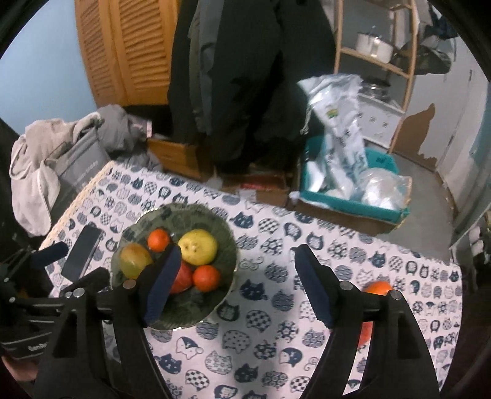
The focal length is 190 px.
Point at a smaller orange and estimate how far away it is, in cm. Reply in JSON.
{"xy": [157, 241], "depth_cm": 33.1}
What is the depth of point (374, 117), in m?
0.49
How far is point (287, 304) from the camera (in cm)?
26.7
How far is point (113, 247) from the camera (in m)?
0.36
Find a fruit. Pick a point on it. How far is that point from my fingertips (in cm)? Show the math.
Where the fingertips would meet: pixel (238, 250), depth ≈ 12.9 cm
Fruit: pixel (198, 245), depth ≈ 28.1 cm
Ahead = object depth − fingertip depth = 28.1 − 12.9 = 15.2 cm
Right of the fingertips ≈ -6.0 cm
Down from the fingertips ≈ 3.6 cm
Total distance = √(ahead² + right² + down²) = √(15.2² + (-6.0)² + 3.6²) = 16.7 cm
